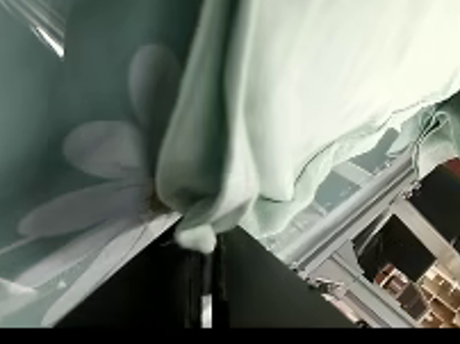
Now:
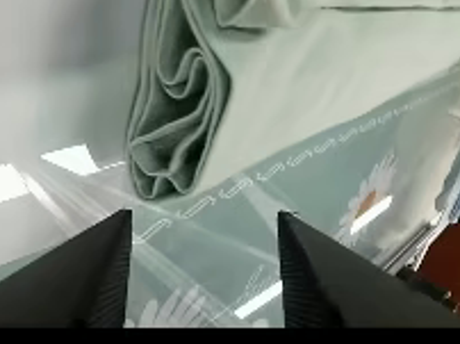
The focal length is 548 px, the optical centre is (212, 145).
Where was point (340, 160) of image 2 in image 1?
out of view
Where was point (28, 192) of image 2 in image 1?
out of view
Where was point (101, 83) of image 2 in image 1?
out of view
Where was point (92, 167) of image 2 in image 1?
out of view
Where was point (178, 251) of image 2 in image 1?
out of view
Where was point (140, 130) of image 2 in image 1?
out of view
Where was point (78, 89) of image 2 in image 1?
out of view
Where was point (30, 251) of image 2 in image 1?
out of view
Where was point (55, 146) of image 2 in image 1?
out of view
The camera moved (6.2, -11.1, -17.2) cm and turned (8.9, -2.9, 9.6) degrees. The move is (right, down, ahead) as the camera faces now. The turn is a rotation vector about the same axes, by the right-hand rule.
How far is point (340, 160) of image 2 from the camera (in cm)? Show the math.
Match in image 1: out of view, so can't triangulate
Estimated depth ≈ 43.1 cm
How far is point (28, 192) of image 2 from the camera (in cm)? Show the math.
Match in image 1: out of view, so can't triangulate
Estimated depth ≈ 20.0 cm
